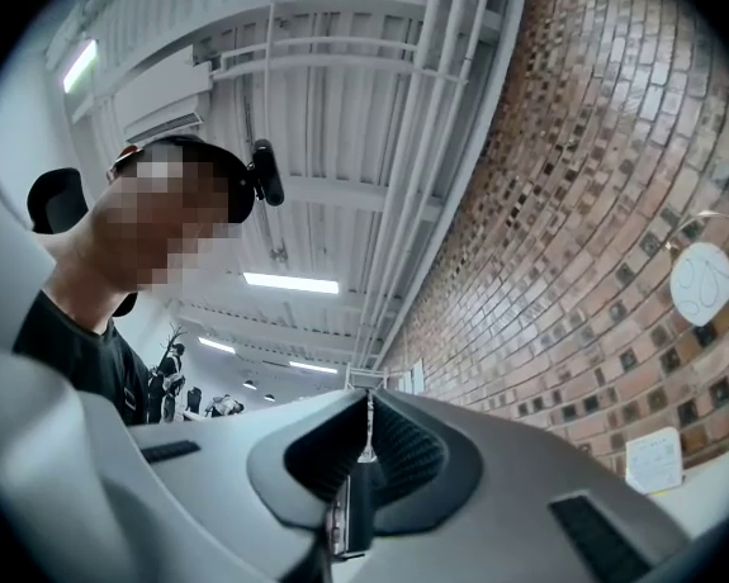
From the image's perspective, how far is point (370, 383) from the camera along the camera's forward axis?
3.38 meters

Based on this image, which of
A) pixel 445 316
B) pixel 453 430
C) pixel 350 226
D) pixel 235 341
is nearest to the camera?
pixel 453 430

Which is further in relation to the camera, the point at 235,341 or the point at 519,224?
the point at 235,341

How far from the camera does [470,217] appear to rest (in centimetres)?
111.2

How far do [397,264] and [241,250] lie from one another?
2383 millimetres

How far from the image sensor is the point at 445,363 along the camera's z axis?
1.20 meters

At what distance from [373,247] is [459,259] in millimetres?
1362

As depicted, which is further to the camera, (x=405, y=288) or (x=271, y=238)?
(x=405, y=288)

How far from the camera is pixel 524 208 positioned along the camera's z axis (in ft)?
2.12

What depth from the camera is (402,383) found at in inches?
80.45

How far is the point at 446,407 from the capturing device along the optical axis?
0.08 meters

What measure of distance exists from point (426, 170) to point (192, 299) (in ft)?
18.79

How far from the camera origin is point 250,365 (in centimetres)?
497.9

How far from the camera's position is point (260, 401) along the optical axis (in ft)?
15.14

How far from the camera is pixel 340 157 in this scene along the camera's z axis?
5.428ft

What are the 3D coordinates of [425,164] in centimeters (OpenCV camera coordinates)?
(46.0, -97.3, 126.0)

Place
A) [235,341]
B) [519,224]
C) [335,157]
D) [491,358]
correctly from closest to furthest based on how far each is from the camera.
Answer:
[519,224], [491,358], [335,157], [235,341]

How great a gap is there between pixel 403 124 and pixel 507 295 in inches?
50.22

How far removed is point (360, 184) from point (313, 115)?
80.6 centimetres

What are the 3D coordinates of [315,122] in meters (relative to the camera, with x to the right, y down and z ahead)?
(-0.467, -1.568, 1.401)

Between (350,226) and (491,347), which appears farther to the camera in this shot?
(350,226)

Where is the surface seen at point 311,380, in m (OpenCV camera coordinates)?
(-1.490, 2.494, 4.978)

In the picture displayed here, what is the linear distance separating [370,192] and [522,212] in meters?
1.36
